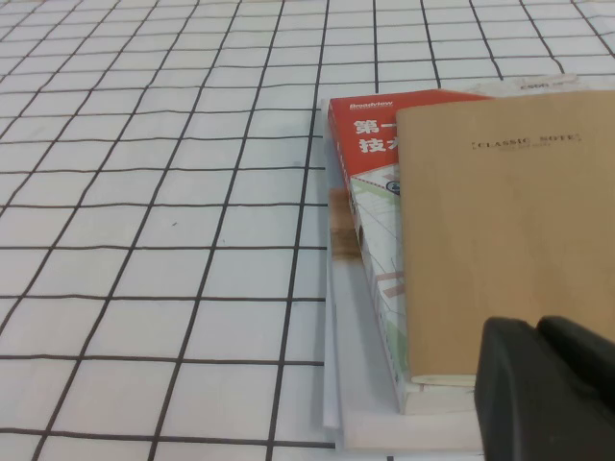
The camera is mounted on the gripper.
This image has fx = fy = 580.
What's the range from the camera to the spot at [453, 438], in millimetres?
Around 227mm.
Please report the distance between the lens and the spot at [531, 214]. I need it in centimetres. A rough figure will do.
28cm, roughly.
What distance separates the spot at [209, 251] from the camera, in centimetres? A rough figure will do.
33cm from the camera.
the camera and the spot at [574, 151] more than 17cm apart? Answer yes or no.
Yes.
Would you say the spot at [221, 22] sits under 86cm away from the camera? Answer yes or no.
Yes.
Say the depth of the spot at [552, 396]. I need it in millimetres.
Estimated at 82mm.
